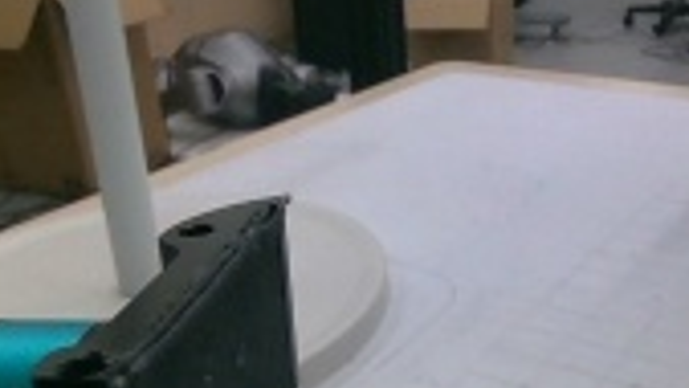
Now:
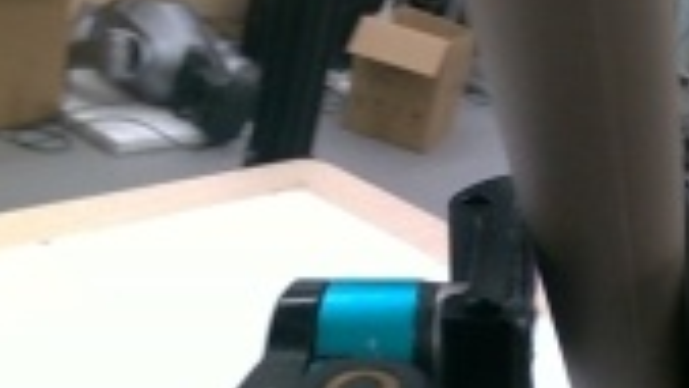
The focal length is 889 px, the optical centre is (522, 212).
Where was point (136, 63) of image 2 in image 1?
[220, 94]
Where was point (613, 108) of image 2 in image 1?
moved
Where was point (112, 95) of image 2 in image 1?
[206, 131]
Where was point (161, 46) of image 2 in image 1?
[236, 74]
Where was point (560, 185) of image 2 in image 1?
moved
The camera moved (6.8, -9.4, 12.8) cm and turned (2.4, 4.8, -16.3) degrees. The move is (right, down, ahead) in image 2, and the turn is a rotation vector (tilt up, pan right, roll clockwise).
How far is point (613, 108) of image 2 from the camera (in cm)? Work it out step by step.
Match in image 1: it moved, so can't triangulate
Depth ≈ 7.5 cm
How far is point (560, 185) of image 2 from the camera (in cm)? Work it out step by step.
Match in image 1: it moved, so can't triangulate
Depth ≈ 8.1 cm
